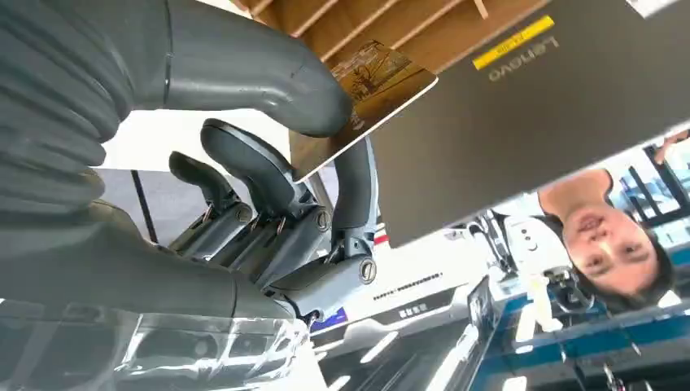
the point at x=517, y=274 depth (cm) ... 196.0
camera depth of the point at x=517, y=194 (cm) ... 28.9
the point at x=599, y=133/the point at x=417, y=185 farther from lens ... point at x=417, y=185
